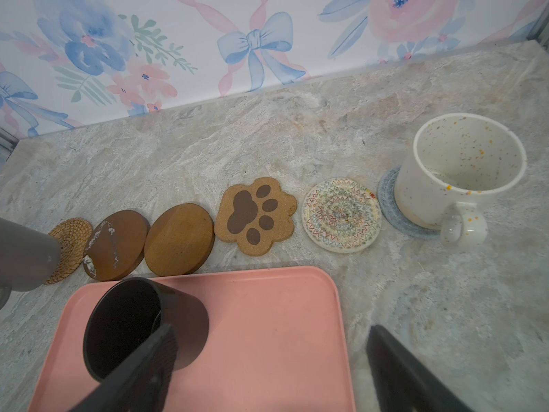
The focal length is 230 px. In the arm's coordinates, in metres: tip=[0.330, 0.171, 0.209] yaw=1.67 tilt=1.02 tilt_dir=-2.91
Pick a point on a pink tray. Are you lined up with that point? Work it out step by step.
Pink tray: at (271, 362)
Where the gripper would land, going straight down: (305, 347)
Gap right in the image ≈ -0.039 m
Gap up in the image ≈ -0.013 m
Image right, in the arm's axes = (cos(yaw), sin(yaw)) = (cos(1.67), sin(1.67)) = (-0.099, 0.995)
Image up, in the arm's axes = (-sin(yaw), cos(yaw)) = (-0.995, -0.099)
Move = gap right × image right + gap up × image up = -0.039 × (-0.099, 0.995) + (-0.013) × (-0.995, -0.099) = (0.017, -0.038) m
New position = tip + move = (0.330, 0.171) + (0.017, -0.038) = (0.347, 0.133) m
Distance to move = √(0.017² + (-0.038)²) = 0.042 m
Lined up (within 0.02 m)? 0.042 ≥ 0.02, so no
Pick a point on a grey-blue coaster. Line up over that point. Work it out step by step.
Grey-blue coaster: at (393, 213)
Where the gripper would land, going straight down: (305, 347)
Gap right in the image ≈ 0.125 m
Gap up in the image ≈ 0.139 m
Image right, in the arm's axes = (cos(yaw), sin(yaw)) = (cos(1.67), sin(1.67)) = (-0.099, 0.995)
Image up, in the arm's axes = (-sin(yaw), cos(yaw)) = (-0.995, -0.099)
Move = gap right × image right + gap up × image up = 0.125 × (-0.099, 0.995) + 0.139 × (-0.995, -0.099) = (-0.151, 0.111) m
New position = tip + move = (0.330, 0.171) + (-0.151, 0.111) = (0.179, 0.282) m
Distance to move = √((-0.151)² + 0.111²) = 0.187 m
Lined up to begin with (within 0.02 m)? 0.187 ≥ 0.02, so no
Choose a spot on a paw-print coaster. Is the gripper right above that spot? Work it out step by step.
Paw-print coaster: at (253, 219)
Where the gripper would land, going straight down: (305, 347)
Gap right in the image ≈ -0.063 m
Gap up in the image ≈ 0.152 m
Image right, in the arm's axes = (cos(yaw), sin(yaw)) = (cos(1.67), sin(1.67)) = (-0.099, 0.995)
Image up, in the arm's axes = (-sin(yaw), cos(yaw)) = (-0.995, -0.099)
Move = gap right × image right + gap up × image up = -0.063 × (-0.099, 0.995) + 0.152 × (-0.995, -0.099) = (-0.145, -0.078) m
New position = tip + move = (0.330, 0.171) + (-0.145, -0.078) = (0.185, 0.093) m
Distance to move = √((-0.145)² + (-0.078)²) = 0.165 m
Lined up (within 0.02 m)? 0.165 ≥ 0.02, so no
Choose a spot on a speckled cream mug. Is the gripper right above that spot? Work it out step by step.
Speckled cream mug: at (466, 159)
Where the gripper would land, going straight down: (305, 347)
Gap right in the image ≈ 0.201 m
Gap up in the image ≈ 0.171 m
Image right, in the arm's axes = (cos(yaw), sin(yaw)) = (cos(1.67), sin(1.67)) = (-0.099, 0.995)
Image up, in the arm's axes = (-sin(yaw), cos(yaw)) = (-0.995, -0.099)
Move = gap right × image right + gap up × image up = 0.201 × (-0.099, 0.995) + 0.171 × (-0.995, -0.099) = (-0.190, 0.183) m
New position = tip + move = (0.330, 0.171) + (-0.190, 0.183) = (0.140, 0.354) m
Distance to move = √((-0.190)² + 0.183²) = 0.264 m
Lined up (within 0.02 m)? 0.264 ≥ 0.02, so no
